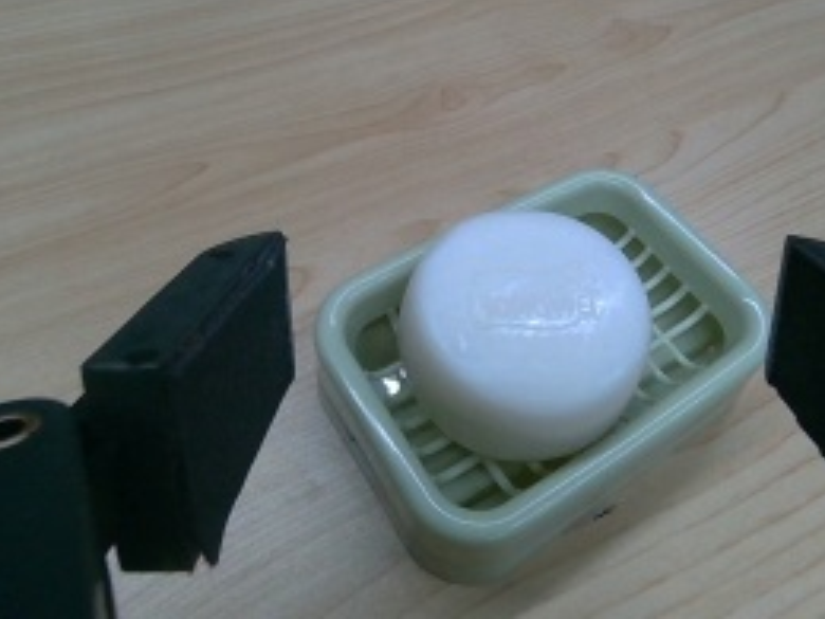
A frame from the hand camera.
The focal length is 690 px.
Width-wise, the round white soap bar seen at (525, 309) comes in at 6.3 centimetres.
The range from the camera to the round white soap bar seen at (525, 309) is 17.4 centimetres.
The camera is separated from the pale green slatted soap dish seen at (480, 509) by 17.5 centimetres.
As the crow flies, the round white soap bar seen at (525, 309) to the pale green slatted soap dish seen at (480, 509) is 5.2 centimetres.
